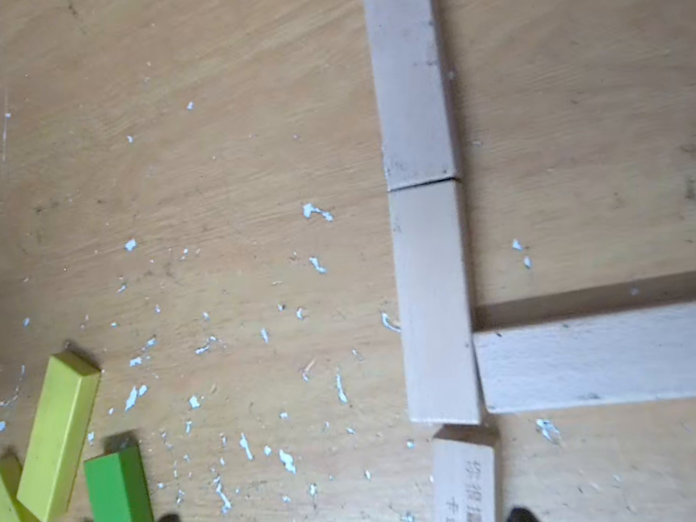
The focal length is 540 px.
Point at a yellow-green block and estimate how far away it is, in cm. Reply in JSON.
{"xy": [72, 380], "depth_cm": 30.9}
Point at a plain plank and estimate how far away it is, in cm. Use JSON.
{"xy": [674, 349], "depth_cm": 17.9}
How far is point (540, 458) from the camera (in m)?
0.210
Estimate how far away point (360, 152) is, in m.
0.247
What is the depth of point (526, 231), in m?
0.214
